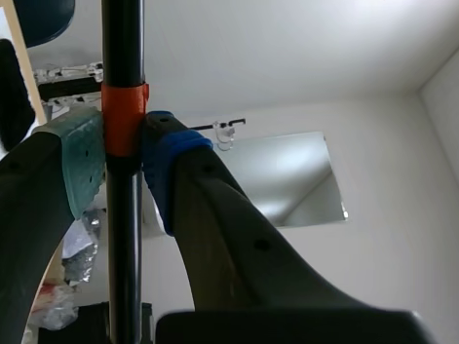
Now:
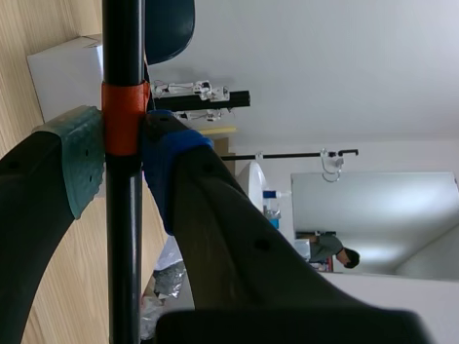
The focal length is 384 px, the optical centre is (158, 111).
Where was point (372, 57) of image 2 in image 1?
[252, 32]
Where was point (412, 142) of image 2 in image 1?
[290, 107]
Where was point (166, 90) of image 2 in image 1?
[59, 73]
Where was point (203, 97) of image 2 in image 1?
[98, 79]
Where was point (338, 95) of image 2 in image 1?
[226, 68]
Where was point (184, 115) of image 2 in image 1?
[80, 98]
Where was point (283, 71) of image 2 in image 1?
[174, 48]
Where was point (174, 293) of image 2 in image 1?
[86, 278]
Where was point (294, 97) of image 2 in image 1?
[186, 73]
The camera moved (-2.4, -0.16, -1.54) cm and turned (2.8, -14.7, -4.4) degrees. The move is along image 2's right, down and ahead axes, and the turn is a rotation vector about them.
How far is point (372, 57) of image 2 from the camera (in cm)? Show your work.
Match in image 1: (252, 32)
Lens distortion: small
With the camera's turn undone = (252, 32) rotated by (-2.8, 14.7, 4.4) degrees = (371, 56)
Shift in x = 371 − 372 = -1 px, too small to triangulate
Estimated depth ≈ 179.1 cm
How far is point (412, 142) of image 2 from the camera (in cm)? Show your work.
Match in image 1: (290, 107)
Lens distortion: too large to triangulate
Estimated depth ≈ 243.0 cm
